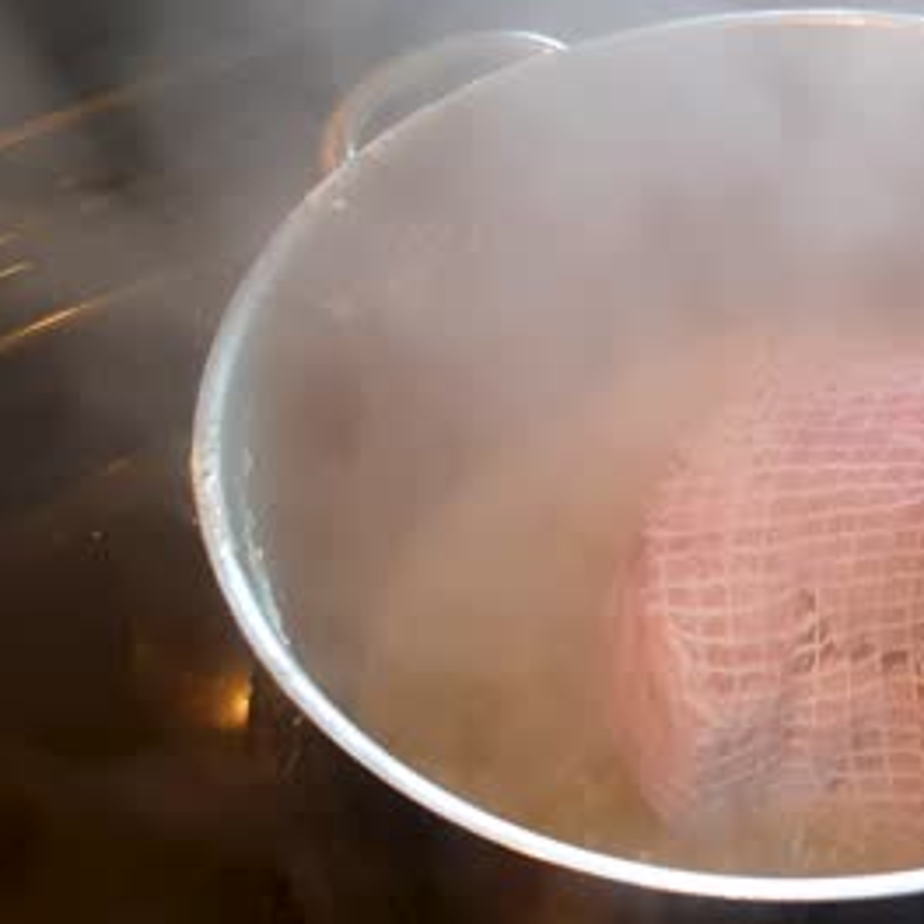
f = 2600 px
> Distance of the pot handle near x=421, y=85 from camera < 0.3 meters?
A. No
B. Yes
A. No
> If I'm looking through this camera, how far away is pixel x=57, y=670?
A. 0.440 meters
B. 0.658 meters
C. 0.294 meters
B. 0.658 meters
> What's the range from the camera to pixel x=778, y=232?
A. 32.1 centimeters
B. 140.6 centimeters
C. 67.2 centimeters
C. 67.2 centimeters
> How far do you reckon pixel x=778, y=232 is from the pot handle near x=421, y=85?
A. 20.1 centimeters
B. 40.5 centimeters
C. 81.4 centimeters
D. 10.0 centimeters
D. 10.0 centimeters
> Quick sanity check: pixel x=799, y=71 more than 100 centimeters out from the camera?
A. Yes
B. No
B. No
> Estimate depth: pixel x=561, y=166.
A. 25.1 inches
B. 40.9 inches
A. 25.1 inches
